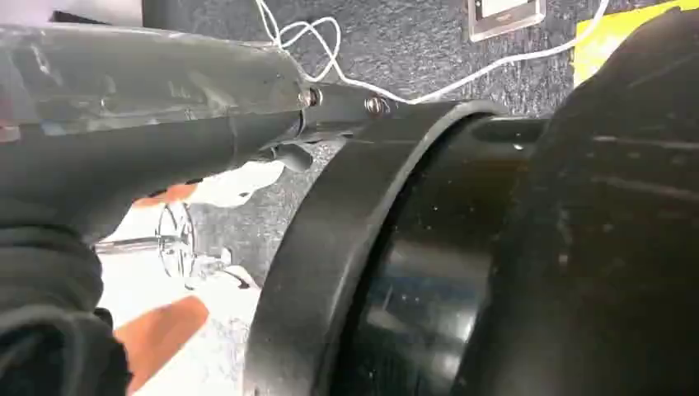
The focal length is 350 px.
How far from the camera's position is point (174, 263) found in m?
0.857
